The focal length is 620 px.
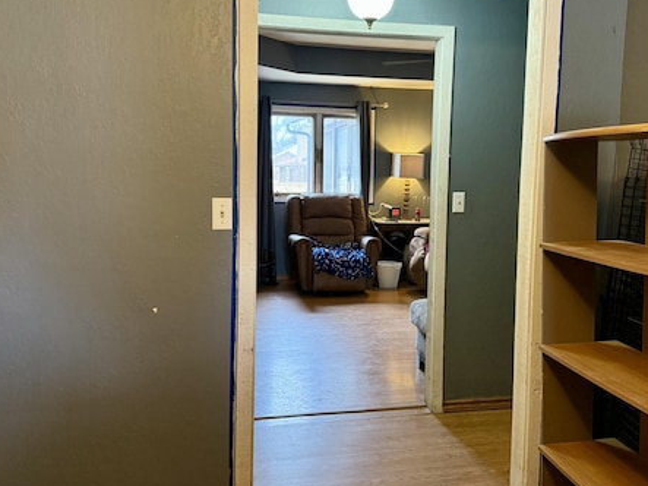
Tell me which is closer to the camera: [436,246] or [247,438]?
[247,438]

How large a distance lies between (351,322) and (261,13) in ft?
9.61

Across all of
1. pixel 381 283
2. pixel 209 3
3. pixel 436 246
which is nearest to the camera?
pixel 209 3

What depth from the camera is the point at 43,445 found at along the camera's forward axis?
2.08 metres

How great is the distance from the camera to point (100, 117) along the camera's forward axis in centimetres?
199

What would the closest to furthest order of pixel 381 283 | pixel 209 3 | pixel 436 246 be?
pixel 209 3
pixel 436 246
pixel 381 283

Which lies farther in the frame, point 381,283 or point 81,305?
point 381,283

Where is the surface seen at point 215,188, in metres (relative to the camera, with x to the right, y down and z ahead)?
(-0.36, -0.18, 2.08)

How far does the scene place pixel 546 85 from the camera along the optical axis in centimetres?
225

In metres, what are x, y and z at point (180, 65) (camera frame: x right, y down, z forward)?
(-0.46, -0.58, 2.01)

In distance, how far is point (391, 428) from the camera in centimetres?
318

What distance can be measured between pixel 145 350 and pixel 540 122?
163cm

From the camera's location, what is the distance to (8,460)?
207 cm

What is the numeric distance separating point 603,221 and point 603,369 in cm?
74

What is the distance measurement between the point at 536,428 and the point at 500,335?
1.02 m

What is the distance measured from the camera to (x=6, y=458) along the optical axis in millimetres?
2063

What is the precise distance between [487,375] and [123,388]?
2054mm

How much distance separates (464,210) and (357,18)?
3.77 feet

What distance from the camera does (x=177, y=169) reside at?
205cm

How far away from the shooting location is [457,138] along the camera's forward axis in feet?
10.6

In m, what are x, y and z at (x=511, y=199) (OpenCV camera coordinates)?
(1.02, -0.24, 3.31)

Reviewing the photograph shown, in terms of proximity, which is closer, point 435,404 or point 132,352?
point 132,352

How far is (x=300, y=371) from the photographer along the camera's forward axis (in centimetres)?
405
